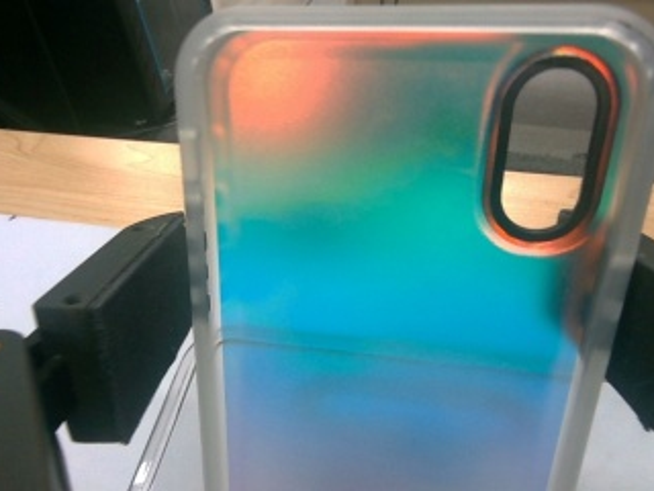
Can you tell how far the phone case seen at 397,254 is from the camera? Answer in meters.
The camera is 0.079 m from the phone case seen at 397,254.
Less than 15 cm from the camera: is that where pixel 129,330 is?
yes
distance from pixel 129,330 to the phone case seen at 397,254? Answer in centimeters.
4.7 cm or so.
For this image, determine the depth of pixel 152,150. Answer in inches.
Somewhere near 12.4 in.
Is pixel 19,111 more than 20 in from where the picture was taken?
yes
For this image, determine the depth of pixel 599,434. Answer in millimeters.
157 mm.
